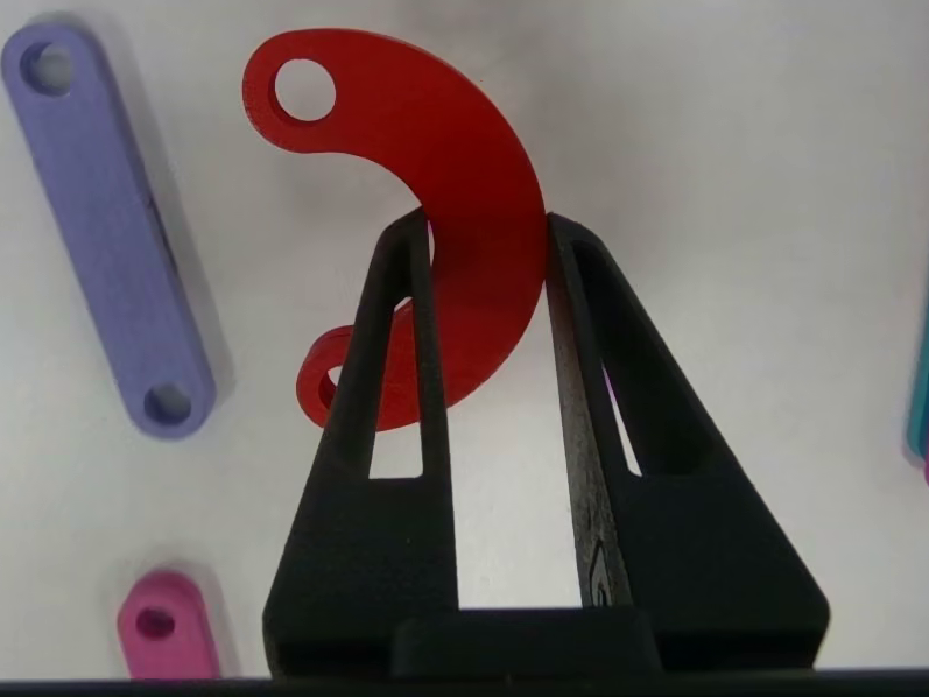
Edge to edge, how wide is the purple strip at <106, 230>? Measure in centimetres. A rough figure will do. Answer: 2 cm
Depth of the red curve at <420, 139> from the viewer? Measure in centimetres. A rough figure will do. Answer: 12 cm
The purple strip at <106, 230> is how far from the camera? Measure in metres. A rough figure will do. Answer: 0.15 m
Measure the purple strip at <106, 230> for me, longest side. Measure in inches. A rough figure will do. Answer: 3 in
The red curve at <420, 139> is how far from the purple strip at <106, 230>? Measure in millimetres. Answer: 74 mm
